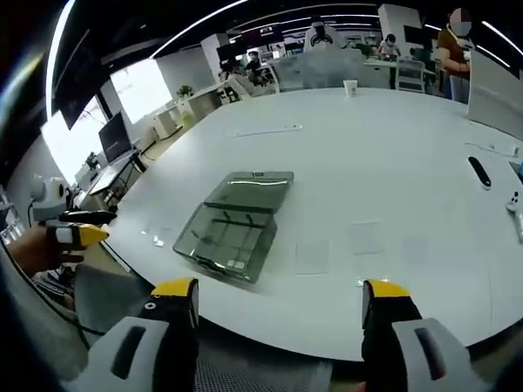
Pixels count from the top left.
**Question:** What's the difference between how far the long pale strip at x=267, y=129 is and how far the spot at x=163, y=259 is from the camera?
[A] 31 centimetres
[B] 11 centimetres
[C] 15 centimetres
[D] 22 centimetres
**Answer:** [A]

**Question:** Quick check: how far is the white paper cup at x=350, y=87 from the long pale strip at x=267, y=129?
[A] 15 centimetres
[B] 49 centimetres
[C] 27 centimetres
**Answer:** [B]

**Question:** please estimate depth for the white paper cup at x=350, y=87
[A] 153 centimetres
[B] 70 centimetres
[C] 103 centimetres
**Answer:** [B]

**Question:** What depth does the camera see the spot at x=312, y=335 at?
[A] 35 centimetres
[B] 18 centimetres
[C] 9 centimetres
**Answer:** [B]

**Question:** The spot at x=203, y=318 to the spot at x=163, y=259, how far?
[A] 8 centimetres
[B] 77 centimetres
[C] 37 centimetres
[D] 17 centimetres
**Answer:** [D]

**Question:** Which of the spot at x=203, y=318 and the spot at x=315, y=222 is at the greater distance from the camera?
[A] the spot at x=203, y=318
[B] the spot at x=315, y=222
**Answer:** [B]

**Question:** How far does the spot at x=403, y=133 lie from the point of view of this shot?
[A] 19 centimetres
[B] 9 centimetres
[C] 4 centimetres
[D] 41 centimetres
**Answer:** [D]

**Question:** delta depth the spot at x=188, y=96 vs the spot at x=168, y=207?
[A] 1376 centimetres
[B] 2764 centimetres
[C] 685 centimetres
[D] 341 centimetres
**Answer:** [D]

